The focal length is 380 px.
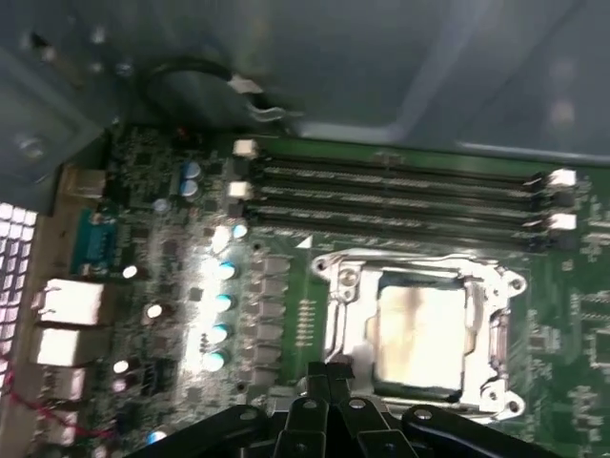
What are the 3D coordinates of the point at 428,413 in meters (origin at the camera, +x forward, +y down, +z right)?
(0.108, 0.051, 0.036)

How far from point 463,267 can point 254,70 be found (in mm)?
130

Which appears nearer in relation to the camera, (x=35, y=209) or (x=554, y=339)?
(x=35, y=209)

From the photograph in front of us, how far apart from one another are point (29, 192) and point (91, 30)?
6.7cm

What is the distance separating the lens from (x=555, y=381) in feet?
0.58

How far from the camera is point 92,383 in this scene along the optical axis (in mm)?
171

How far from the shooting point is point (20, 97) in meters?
0.11

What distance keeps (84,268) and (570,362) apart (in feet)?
0.78

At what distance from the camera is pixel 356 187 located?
189mm

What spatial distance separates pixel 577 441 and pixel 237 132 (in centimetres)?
22.0

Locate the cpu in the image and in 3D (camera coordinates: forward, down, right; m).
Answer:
[419,329], at (0.173, 0.044, 0.053)

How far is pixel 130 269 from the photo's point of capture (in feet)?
0.57

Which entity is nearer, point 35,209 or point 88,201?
point 35,209

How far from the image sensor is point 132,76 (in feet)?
0.49

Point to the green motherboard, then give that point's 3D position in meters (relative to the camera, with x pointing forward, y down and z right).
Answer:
(287, 287), at (0.183, 0.026, -0.008)

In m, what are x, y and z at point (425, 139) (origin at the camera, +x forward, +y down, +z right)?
(0.186, -0.047, 0.060)

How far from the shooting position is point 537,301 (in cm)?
18.2

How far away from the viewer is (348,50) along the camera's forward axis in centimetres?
12.9
